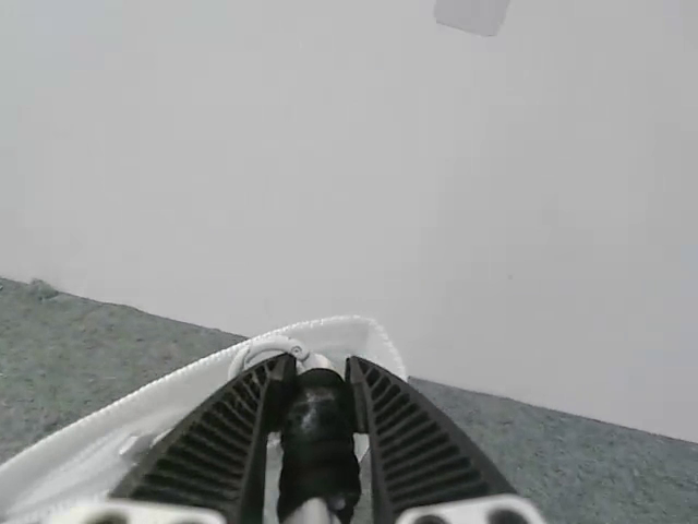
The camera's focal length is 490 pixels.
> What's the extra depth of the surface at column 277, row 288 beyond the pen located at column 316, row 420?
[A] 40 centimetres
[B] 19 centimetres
[A] 40 centimetres
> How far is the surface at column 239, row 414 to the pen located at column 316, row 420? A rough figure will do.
2 centimetres
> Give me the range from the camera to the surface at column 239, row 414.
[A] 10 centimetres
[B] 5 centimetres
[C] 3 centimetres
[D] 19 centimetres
[A] 10 centimetres
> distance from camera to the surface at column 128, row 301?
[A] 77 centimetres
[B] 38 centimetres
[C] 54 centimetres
[C] 54 centimetres
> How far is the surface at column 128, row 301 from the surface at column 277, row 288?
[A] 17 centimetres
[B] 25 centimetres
[A] 17 centimetres
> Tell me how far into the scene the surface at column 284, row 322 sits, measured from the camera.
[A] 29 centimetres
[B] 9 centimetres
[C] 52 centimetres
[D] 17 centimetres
[C] 52 centimetres
